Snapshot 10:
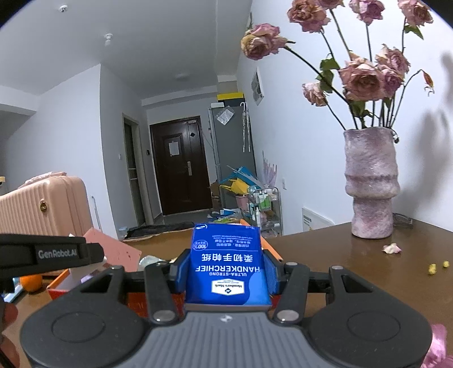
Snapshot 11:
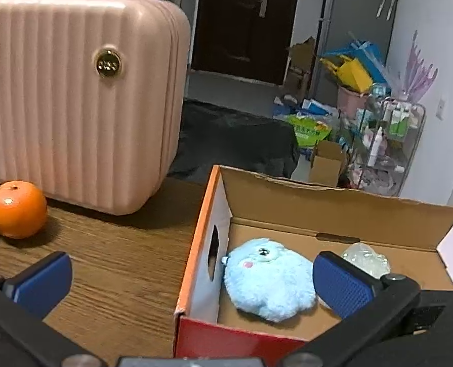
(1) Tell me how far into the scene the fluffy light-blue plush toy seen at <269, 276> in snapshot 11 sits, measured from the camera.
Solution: About 1.1 feet from the camera.
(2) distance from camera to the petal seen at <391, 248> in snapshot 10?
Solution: Depth: 1.0 feet.
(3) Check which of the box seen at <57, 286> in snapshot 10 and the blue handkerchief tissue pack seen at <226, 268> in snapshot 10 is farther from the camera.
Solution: The box is the farther one.
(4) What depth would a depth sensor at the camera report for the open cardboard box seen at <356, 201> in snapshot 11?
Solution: Approximately 1.4 feet.
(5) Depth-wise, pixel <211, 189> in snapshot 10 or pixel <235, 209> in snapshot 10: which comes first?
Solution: Pixel <235, 209> in snapshot 10 is closer.
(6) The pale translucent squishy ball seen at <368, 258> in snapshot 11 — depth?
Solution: Around 1.1 feet.
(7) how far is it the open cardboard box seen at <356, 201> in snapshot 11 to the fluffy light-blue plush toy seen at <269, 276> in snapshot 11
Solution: About 0.5 feet, straight-line.
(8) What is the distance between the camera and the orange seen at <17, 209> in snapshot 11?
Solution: I'd estimate 1.1 feet.
